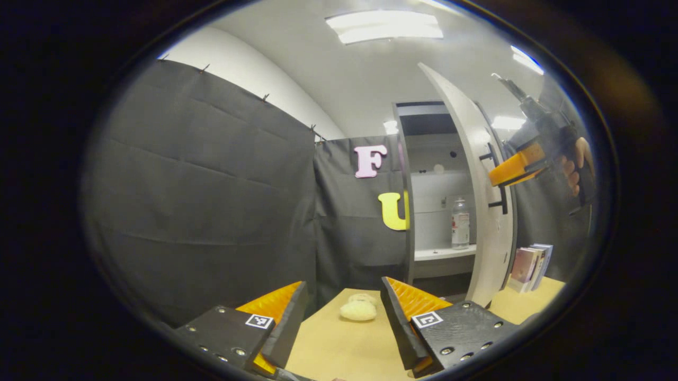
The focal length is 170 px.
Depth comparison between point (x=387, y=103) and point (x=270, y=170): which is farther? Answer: point (x=387, y=103)
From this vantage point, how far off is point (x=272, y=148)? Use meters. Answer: roughly 1.07 meters
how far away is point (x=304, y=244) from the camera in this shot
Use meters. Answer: roughly 1.16 meters
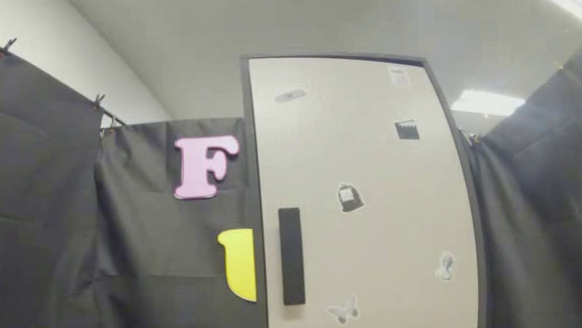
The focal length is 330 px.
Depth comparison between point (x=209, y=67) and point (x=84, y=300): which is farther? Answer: point (x=209, y=67)
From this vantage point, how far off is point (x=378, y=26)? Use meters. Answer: roughly 2.45 meters
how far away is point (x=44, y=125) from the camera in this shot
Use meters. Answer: roughly 0.98 meters
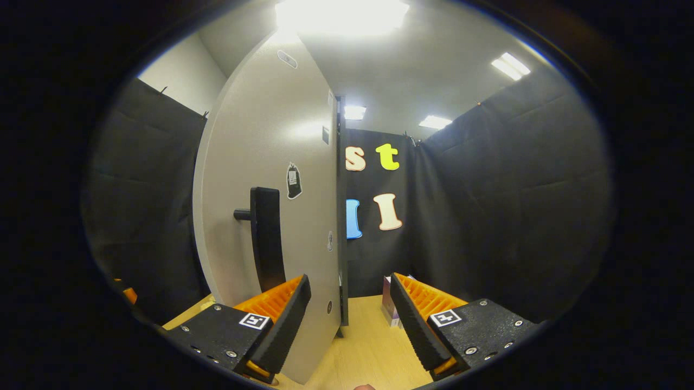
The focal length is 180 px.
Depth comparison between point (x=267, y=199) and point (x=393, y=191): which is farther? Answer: point (x=393, y=191)
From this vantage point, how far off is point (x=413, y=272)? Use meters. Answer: roughly 1.05 meters
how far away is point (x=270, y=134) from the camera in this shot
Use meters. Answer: roughly 0.19 meters
